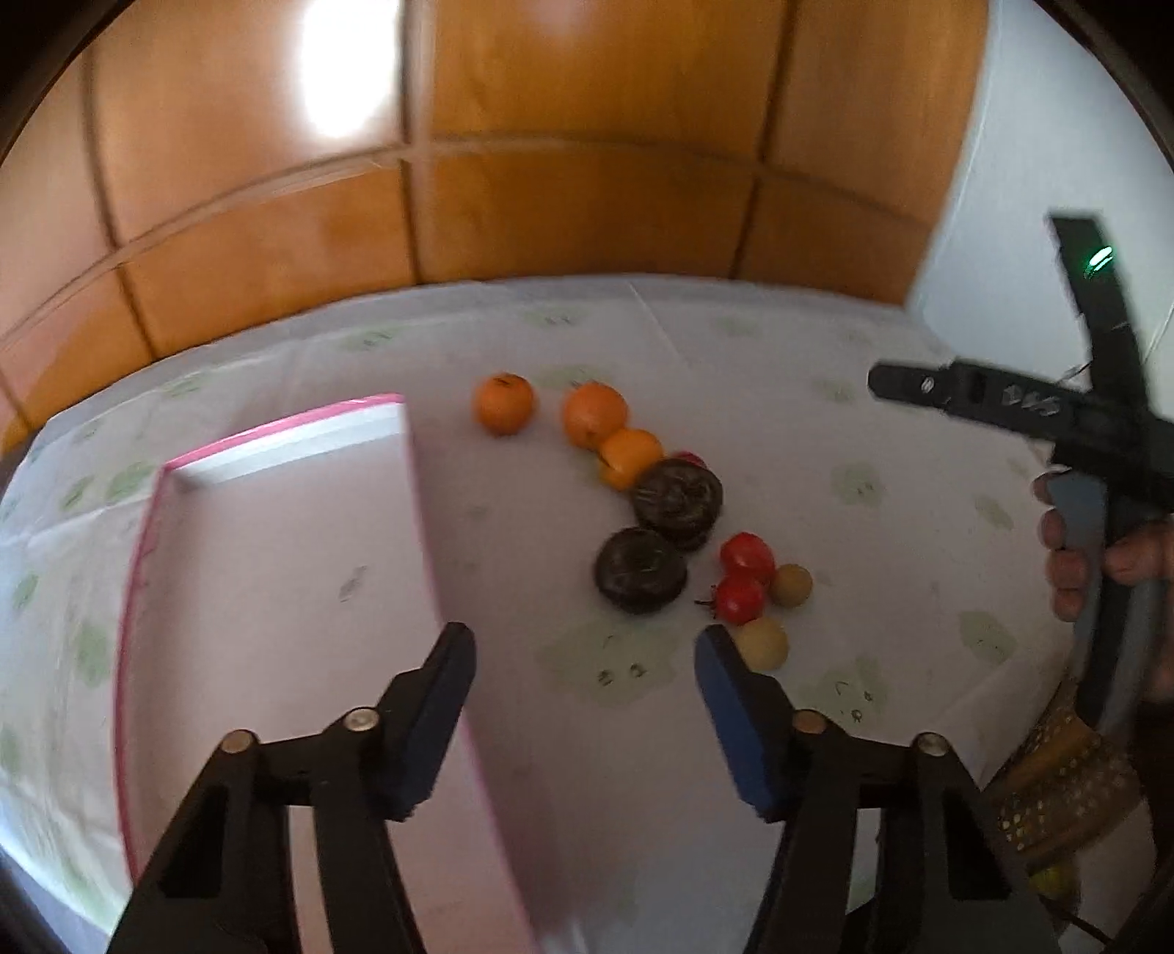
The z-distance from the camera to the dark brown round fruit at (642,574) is 22.1 centimeters.
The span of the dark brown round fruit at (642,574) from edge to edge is 4.5 centimeters.
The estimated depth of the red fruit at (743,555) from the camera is 23.5 centimeters.
